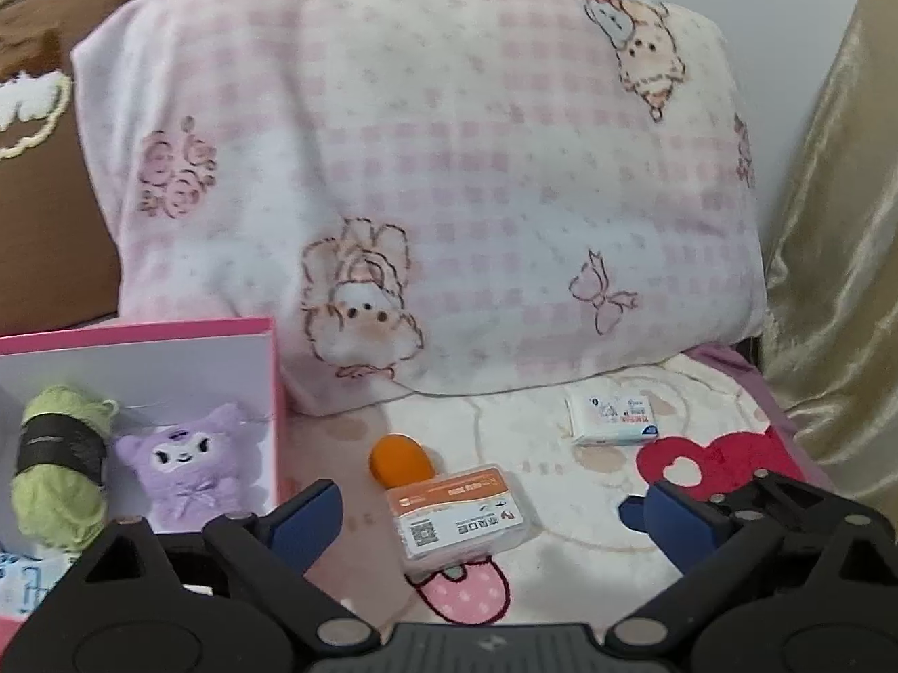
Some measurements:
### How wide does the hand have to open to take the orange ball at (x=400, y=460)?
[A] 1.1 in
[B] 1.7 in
B

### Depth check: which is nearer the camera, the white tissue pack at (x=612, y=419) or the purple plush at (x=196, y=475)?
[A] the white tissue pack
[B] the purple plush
B

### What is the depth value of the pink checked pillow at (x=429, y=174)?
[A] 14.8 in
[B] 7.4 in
A

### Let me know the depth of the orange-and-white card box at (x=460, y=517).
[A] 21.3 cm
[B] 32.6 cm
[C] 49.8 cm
B

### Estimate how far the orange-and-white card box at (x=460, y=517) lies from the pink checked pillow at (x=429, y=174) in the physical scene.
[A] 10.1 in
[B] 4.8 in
A

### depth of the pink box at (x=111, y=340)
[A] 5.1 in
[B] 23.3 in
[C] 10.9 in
C

